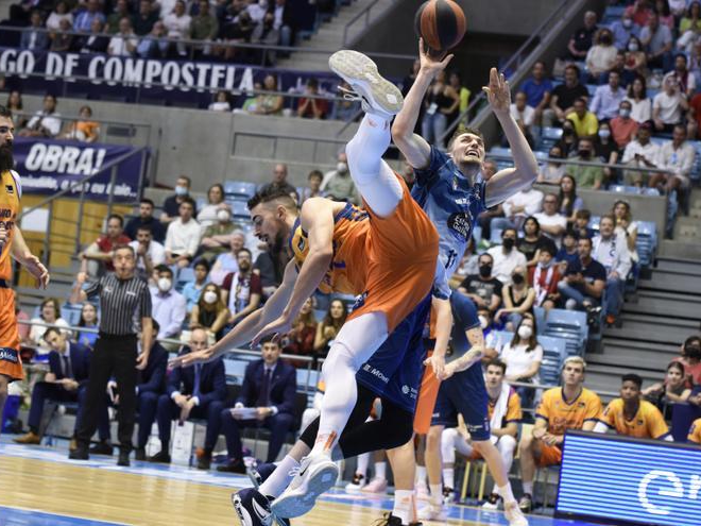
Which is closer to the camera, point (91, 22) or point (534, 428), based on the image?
point (534, 428)

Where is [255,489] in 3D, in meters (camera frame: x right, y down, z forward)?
(-0.44, 1.05, 6.08)

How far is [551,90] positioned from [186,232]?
6136mm

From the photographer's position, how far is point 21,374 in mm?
6957

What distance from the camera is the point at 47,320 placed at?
1588cm

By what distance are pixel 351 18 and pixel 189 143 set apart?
4.81m

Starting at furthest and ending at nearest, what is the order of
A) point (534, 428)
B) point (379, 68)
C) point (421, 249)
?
point (379, 68), point (534, 428), point (421, 249)

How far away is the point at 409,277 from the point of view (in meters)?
6.05

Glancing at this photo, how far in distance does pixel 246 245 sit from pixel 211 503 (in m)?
7.83

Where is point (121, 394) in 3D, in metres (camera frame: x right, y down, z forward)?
(-2.26, 1.30, 12.86)

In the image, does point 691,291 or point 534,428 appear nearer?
point 534,428

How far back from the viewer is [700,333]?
15649mm

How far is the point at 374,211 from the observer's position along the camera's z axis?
588 cm

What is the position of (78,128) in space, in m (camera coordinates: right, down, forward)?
(-4.26, -2.11, 20.36)

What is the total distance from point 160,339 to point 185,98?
319 inches

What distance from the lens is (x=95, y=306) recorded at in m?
16.1

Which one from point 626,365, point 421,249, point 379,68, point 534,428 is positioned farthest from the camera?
point 379,68

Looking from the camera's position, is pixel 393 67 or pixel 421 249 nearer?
pixel 421 249

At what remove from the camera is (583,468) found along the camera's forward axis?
1137 cm

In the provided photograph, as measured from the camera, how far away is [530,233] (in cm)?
1573

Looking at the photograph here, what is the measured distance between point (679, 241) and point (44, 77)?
11.0 meters

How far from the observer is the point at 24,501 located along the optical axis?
8087 millimetres

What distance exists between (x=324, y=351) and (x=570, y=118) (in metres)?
6.09
